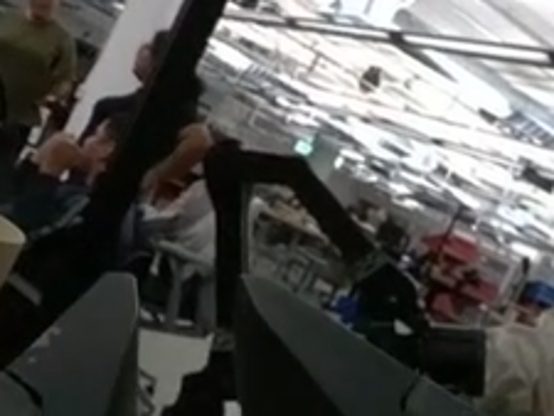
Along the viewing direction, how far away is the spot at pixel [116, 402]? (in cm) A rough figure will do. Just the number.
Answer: 7
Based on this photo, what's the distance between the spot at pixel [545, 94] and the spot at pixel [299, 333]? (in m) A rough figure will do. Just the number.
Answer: 5.78
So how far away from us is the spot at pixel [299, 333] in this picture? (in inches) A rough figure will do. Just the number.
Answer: 3
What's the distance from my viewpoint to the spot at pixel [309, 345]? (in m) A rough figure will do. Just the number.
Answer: 0.08
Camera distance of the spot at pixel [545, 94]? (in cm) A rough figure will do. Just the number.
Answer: 556
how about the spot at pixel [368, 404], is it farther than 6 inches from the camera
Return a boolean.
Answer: False
